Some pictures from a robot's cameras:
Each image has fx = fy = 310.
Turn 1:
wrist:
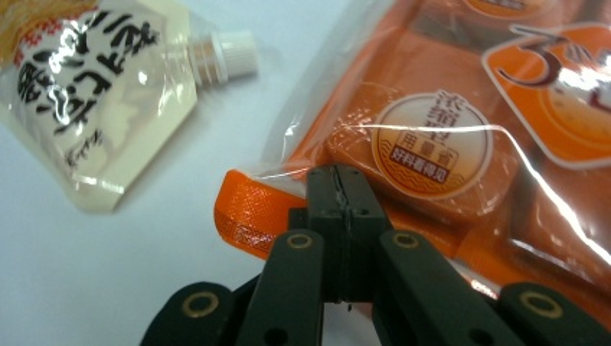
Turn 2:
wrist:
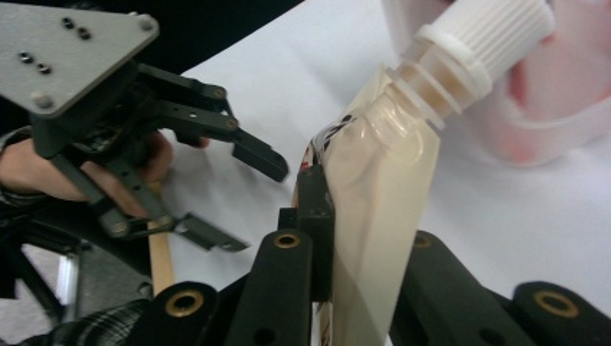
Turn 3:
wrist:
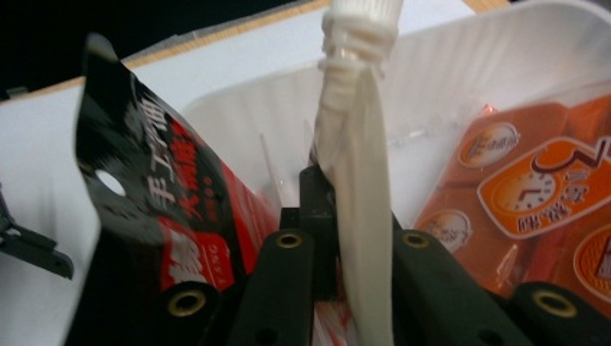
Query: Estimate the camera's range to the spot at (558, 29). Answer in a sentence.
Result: From where the picture was taken, the spot at (558, 29) is about 182 millimeters away.
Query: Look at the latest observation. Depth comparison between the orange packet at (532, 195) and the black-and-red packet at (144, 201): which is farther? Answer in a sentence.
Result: Between the orange packet at (532, 195) and the black-and-red packet at (144, 201), the one lying at greater depth is the orange packet.
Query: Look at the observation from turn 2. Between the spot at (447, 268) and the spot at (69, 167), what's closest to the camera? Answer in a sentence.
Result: Between the spot at (447, 268) and the spot at (69, 167), the one more in the foreground is the spot at (447, 268).
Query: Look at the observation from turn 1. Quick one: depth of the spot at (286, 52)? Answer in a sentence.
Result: The distance from the camera to the spot at (286, 52) is 147 millimeters.
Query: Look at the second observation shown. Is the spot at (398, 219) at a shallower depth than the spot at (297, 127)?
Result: Yes
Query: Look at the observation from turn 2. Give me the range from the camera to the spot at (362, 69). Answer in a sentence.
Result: The range from the camera to the spot at (362, 69) is 260 millimeters.
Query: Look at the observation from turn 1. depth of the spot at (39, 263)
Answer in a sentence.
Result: The spot at (39, 263) appears at a camera distance of 118 millimeters.
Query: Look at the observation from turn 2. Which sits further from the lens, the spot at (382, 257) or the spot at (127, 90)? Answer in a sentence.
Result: Between the spot at (127, 90) and the spot at (382, 257), the greater distance from the camera belongs to the spot at (127, 90).
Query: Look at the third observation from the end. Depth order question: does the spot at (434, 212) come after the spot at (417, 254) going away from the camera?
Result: Yes
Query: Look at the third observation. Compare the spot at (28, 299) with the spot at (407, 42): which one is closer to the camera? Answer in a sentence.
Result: Between the spot at (28, 299) and the spot at (407, 42), the one more in the foreground is the spot at (407, 42).
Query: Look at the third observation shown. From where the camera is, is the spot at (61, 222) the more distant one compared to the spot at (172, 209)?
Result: Yes
